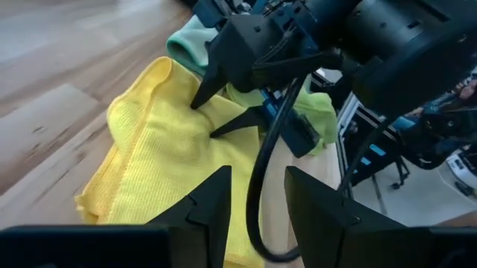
The Euclidean distance from the gripper fingertips to the towel at 165,141 is one hundred forty-seven millimetres.
